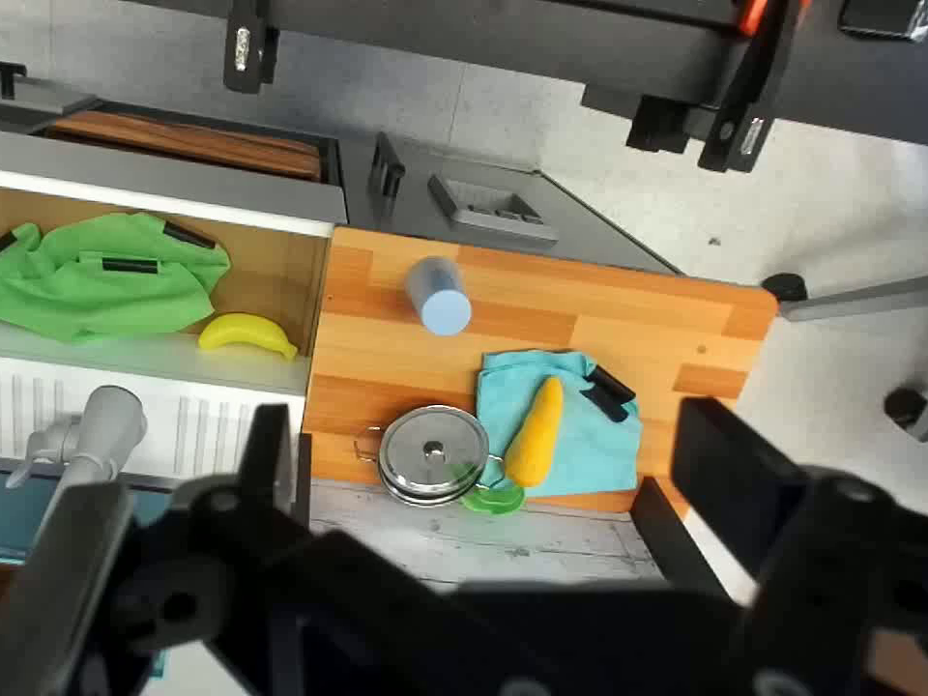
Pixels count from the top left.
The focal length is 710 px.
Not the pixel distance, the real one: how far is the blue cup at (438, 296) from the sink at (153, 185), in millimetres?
271

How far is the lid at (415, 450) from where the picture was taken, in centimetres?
65.7

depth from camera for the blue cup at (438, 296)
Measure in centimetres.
54.4

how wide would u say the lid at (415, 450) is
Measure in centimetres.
10.1

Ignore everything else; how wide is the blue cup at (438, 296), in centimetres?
4.1

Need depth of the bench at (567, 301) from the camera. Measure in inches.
24.1

